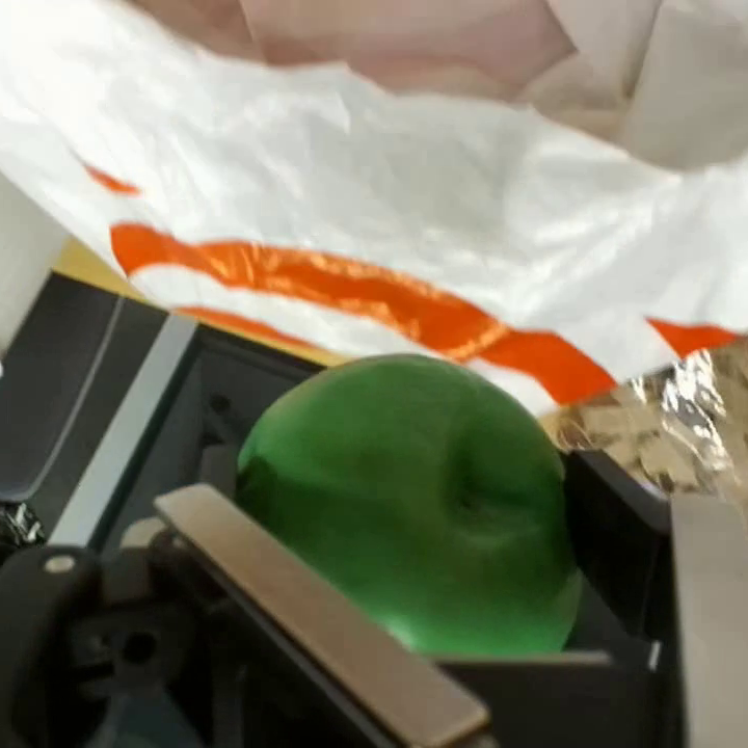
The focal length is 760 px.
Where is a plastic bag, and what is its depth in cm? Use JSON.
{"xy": [350, 211], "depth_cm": 23.7}
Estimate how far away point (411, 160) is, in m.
0.221
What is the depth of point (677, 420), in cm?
34.7
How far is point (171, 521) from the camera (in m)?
0.119
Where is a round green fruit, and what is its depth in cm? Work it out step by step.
Location: (401, 463)
Endpoints: (298, 388), (573, 618)
Span in pixels = √((573 - 298)² + (618 - 388)²) = 359 px
Actual span ≈ 6.9 cm
Depth = focal length · actual span / span in pixels = 760 · 6.9 / 359 = 14.6 cm
